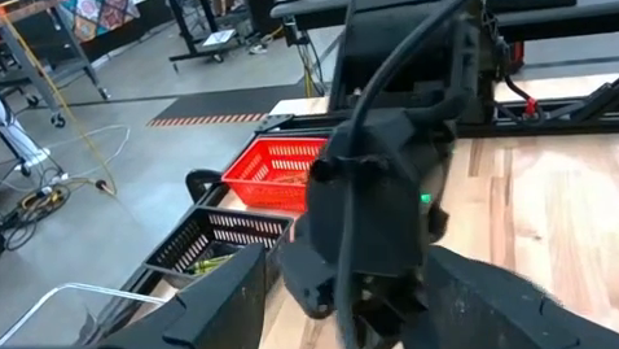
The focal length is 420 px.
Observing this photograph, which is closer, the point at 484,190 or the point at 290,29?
the point at 484,190

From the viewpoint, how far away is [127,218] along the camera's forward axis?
2.313 metres

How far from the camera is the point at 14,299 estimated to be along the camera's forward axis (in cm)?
196.7

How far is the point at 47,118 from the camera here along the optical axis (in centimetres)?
417.6

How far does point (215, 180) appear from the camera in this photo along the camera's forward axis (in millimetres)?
663

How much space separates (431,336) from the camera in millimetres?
247

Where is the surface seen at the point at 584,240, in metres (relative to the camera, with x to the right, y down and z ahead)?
(0.281, 0.068, 0.424)

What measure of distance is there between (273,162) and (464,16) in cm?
46.7

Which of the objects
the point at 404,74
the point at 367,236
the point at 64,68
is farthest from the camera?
the point at 64,68

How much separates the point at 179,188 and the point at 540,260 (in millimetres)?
2247

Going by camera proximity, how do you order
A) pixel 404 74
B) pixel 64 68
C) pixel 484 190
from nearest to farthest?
pixel 404 74 → pixel 484 190 → pixel 64 68

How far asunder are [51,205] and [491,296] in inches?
121.95

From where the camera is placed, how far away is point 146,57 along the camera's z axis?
202.98 inches

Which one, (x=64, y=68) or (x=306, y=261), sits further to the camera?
(x=64, y=68)

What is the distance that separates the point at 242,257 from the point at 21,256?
2726 millimetres

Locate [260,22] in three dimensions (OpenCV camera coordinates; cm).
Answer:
(-50.2, -156.6, 439.1)

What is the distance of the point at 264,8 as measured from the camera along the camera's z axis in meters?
4.328

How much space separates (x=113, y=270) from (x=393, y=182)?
205.2 centimetres

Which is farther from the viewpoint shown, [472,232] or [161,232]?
[161,232]

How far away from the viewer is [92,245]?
217.9 centimetres

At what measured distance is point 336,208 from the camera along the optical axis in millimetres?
214

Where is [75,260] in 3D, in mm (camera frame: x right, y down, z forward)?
(-1191, 436, 2107)

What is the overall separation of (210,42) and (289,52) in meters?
1.031
